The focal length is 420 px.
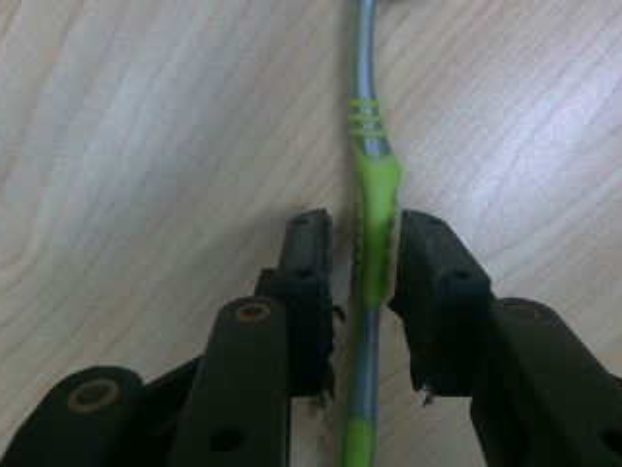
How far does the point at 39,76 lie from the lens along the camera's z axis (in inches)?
4.38

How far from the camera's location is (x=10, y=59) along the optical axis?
0.364 ft

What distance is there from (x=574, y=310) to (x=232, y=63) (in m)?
0.12

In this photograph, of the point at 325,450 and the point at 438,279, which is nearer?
the point at 438,279

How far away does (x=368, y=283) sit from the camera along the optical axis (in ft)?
0.31

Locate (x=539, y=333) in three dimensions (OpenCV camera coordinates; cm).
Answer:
(3.5, 1.5, 6.4)

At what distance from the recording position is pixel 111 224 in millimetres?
117

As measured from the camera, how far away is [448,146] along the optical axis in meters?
0.11

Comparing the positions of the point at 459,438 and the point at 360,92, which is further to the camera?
the point at 459,438

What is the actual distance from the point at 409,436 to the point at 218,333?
87 millimetres

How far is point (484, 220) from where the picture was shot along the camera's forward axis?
0.11 meters

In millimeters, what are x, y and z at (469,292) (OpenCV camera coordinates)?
(27, 10, 71)

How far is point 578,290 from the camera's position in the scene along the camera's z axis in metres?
0.12

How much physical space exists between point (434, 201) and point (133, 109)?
0.274 feet

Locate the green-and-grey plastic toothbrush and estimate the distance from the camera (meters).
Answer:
(374, 216), 0.093 meters

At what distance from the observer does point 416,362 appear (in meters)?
0.08

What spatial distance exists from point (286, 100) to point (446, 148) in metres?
0.04
